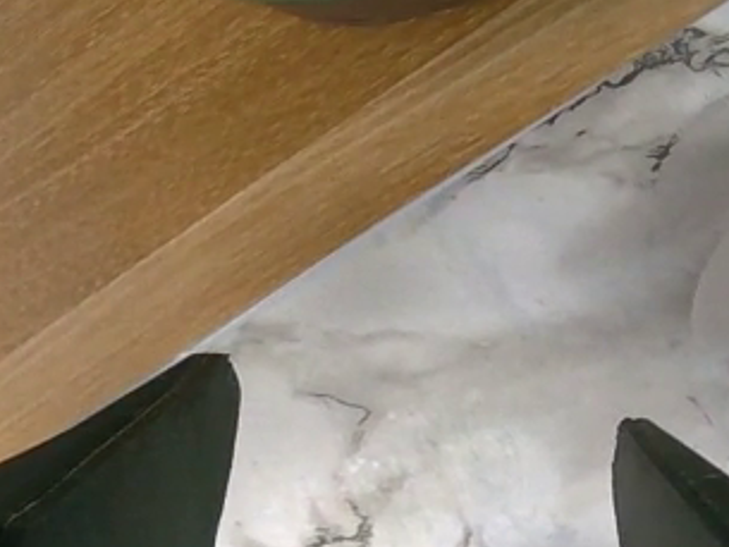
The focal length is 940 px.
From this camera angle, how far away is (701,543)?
0.301 ft

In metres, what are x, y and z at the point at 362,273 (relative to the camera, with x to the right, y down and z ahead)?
(0.000, 0.000, 0.203)

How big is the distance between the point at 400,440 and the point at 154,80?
0.301 ft

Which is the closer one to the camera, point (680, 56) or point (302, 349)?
point (680, 56)

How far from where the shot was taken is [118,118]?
19.7cm

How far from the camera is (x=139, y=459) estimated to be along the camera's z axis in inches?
4.65

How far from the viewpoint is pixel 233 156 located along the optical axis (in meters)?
0.19

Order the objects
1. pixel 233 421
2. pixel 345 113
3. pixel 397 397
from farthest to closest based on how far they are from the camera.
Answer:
pixel 397 397, pixel 345 113, pixel 233 421

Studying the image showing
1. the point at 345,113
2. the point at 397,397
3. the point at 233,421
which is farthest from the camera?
the point at 397,397

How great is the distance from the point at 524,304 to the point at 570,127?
37mm

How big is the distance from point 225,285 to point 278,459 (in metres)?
0.04

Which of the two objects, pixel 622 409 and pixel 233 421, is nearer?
pixel 233 421

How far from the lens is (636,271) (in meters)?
0.19

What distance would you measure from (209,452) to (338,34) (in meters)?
0.08

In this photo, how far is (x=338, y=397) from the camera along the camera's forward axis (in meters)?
0.21

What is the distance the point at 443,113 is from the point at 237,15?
1.75 inches

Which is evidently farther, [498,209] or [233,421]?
[498,209]

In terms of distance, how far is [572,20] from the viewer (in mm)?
169

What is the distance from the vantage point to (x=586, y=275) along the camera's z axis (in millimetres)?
189

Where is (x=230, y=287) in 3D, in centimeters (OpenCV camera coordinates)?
(-2.7, 0.3, 19.8)

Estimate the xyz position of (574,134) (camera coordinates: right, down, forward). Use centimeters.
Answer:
(4.2, -2.7, 18.5)

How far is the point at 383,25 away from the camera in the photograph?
0.578 feet
